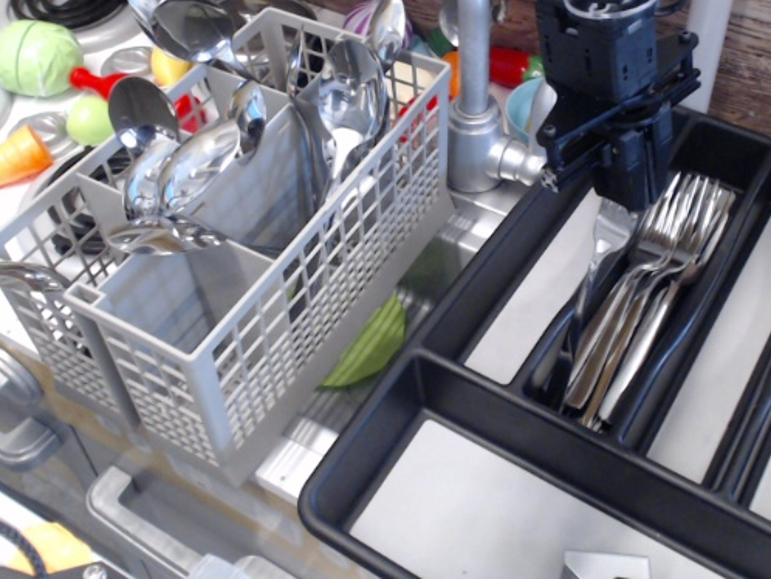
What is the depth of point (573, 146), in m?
0.422
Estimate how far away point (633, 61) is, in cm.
40.5
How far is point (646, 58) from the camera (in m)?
0.410
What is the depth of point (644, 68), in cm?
41.3
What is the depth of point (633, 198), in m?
0.442
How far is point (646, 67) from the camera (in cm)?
41.3
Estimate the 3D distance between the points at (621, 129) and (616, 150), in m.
0.010
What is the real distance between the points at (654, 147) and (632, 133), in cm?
2.4
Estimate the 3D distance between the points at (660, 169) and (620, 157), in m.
0.036
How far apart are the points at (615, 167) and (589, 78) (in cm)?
4.3
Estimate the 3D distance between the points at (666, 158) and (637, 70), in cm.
5.7
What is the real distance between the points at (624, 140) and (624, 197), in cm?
3.4
